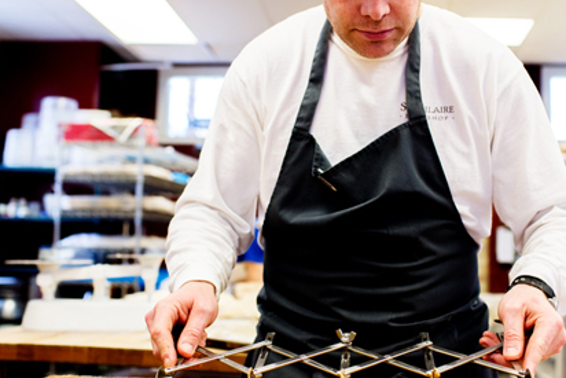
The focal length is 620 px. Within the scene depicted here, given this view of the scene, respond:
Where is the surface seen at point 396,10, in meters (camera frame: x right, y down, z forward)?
(0.22, -0.34, 1.18)

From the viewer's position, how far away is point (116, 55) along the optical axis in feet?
20.4

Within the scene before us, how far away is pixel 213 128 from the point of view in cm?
140

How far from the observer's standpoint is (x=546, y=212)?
1.20m

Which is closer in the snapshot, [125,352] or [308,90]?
[308,90]

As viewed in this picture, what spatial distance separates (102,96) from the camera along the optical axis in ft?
19.7

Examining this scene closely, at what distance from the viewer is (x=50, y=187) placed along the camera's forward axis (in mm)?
5898

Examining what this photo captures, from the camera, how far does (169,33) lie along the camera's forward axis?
216 inches

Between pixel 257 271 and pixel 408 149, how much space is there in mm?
2343

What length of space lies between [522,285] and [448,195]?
0.90 ft

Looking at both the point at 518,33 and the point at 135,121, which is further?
the point at 518,33

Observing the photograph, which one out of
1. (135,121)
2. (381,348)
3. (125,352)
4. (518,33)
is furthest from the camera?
(518,33)

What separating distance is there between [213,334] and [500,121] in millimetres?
1115

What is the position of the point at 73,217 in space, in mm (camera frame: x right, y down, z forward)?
(-1657, 229, 5054)

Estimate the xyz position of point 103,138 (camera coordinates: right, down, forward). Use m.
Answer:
(-1.22, -0.35, 4.33)

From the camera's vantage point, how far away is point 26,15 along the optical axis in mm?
5340

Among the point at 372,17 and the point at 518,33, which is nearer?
the point at 372,17

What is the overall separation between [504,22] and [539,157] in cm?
406

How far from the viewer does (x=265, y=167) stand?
1.35 meters

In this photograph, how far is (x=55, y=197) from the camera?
470 cm

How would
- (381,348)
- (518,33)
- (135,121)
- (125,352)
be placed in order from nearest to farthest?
(381,348) < (125,352) < (135,121) < (518,33)

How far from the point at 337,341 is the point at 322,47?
629 millimetres

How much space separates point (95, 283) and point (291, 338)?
1217mm
